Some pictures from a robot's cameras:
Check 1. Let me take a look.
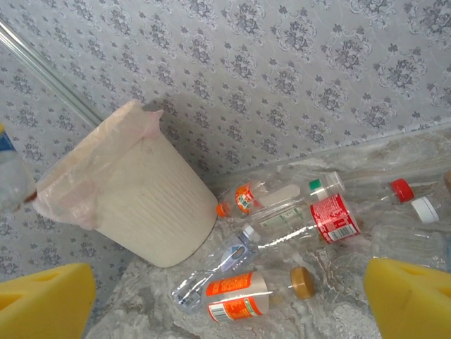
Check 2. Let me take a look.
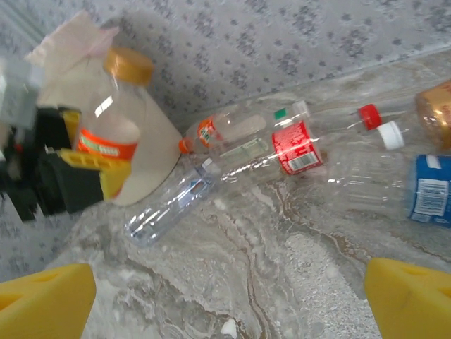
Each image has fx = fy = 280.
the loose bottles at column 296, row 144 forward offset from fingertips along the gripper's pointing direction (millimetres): 251
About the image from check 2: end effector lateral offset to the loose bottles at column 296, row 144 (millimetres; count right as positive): 86
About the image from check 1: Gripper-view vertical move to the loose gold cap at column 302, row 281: down
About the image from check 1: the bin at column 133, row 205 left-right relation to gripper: left
